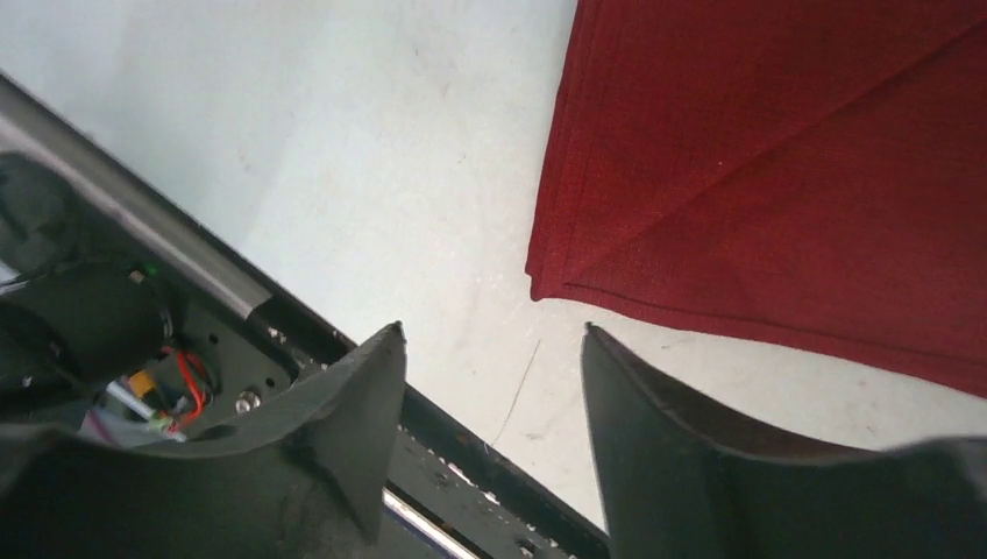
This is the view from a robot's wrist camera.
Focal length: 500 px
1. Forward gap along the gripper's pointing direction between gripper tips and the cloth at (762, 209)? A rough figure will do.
0.07m
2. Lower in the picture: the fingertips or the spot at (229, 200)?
the fingertips
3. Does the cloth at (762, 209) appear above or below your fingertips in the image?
above
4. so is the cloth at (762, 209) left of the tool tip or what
no
